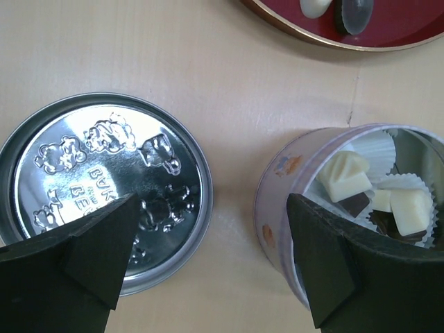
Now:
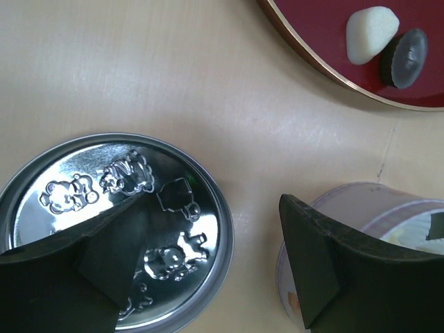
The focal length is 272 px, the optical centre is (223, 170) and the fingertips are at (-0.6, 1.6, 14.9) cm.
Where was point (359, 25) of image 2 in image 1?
out of view
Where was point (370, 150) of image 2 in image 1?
[336, 99]
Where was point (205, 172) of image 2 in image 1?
[182, 129]
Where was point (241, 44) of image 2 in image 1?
[201, 10]
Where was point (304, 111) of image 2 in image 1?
[267, 66]
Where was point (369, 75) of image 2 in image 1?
[325, 27]
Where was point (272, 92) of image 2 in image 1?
[235, 51]
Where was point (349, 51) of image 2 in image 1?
[303, 6]
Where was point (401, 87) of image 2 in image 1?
[355, 33]
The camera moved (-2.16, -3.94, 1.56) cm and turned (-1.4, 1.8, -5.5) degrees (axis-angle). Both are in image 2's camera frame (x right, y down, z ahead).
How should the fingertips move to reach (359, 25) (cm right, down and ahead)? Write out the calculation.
In image 1: out of view, so can't triangulate
Estimated depth ≈ 17.2 cm
Right of the camera ≈ 8.7 cm
Down from the camera ≈ -9.3 cm
Offset = (right, down, depth) − fingertips = (8.7, -9.3, 17.2) − (-0.6, 1.6, 14.9) = (9.3, -10.9, 2.3) cm
Between the fingers? no
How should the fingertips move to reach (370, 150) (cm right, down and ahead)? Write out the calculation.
In image 1: (336, 99)
Lens distortion: small
With the camera's turn undone = (336, 99) rotated by (1.4, -1.8, 5.5) degrees = (333, 104)
Parallax in y = 104 − 150 = -46 px
Pixels from centre = 104 − 170 = -66 px
Depth = (focal length × move down − pixels from centre × move ahead) ÷ parallax = (272 × (-3.94) − (-66) × 1.56) ÷ (-46) = (-1071.68 − (-102.96)) ÷ (-46) = -968.72 ÷ (-46) = 21.1 cm
Right of the camera = (x − centre x) × depth ÷ focal length = (370 − 223) × 21.1 ÷ 272 = 11.4 cm
Down from the camera = (y − centre y) × depth ÷ focal length = (150 − 170) × 21.1 ÷ 272 = -1.6 cm
Offset = (right, down, depth) − fingertips = (11.4, -1.6, 21.1) − (-0.6, 1.6, 14.9) = (12.0, -3.2, 6.2) cm
Between the fingers? no
